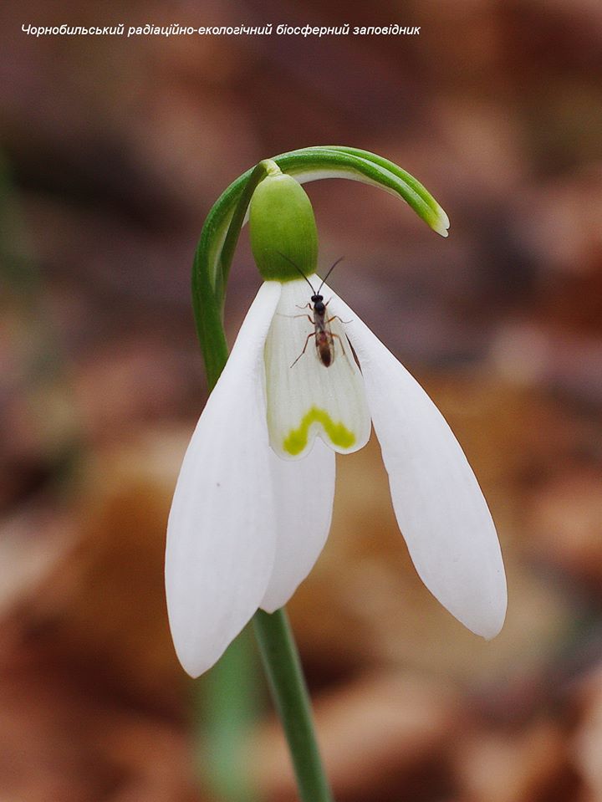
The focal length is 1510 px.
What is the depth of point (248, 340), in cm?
8.3
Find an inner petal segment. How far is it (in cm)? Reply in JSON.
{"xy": [311, 380], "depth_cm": 8.7}
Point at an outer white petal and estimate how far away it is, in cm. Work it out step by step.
Position in the image: (222, 506)
Opposite edges: (199, 673), (266, 282)
Apparent size = √((266 − 199)² + (673 − 282)²) = 397 px
Physical size ≈ 2.1 cm
Depth = focal length × physical size ÷ apparent size = 1510 × 2.1 ÷ 397 = 8.0 cm
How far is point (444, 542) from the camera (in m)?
0.081
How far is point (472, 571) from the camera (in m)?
0.081
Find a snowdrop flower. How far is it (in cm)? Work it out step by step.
Position in the image: (296, 446)
Opposite edges: (286, 176), (289, 597)
Apparent size = √((289 − 286)² + (597 − 176)²) = 421 px
Physical size ≈ 2.3 cm
Depth = focal length × physical size ÷ apparent size = 1510 × 2.3 ÷ 421 = 8.2 cm
